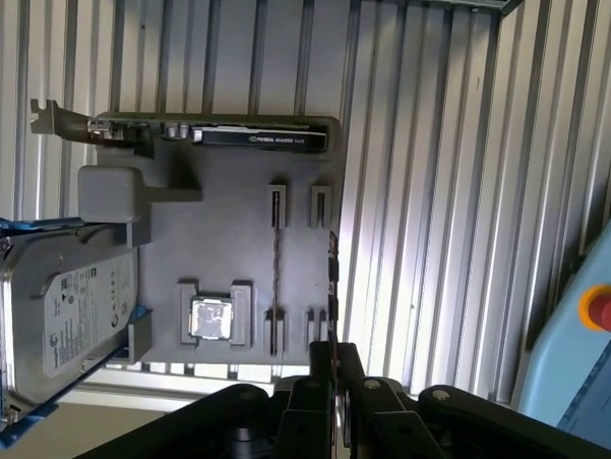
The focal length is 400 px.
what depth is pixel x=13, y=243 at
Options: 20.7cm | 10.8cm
20.7cm
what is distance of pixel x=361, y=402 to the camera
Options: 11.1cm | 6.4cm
11.1cm
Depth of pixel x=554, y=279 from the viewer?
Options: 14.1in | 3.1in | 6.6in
14.1in
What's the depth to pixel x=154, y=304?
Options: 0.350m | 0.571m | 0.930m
0.350m
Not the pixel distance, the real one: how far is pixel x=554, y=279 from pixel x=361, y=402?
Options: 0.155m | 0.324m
0.324m
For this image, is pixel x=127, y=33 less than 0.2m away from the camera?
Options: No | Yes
No
